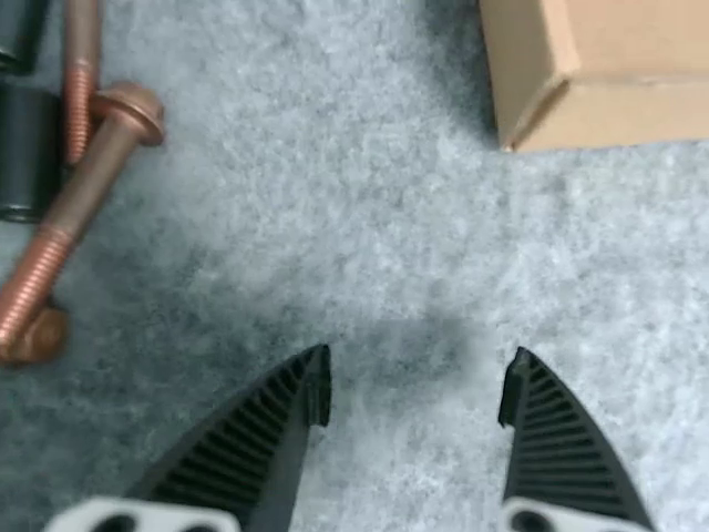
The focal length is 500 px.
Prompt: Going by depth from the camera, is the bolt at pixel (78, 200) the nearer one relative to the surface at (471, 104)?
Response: Yes.

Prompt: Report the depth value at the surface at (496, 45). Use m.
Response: 0.131 m.

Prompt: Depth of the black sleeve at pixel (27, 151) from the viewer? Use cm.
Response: The camera is 12.3 cm from the black sleeve at pixel (27, 151).

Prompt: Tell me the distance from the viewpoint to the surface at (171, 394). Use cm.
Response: I'd say 12.8 cm.

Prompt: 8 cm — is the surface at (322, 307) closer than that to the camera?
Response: No.

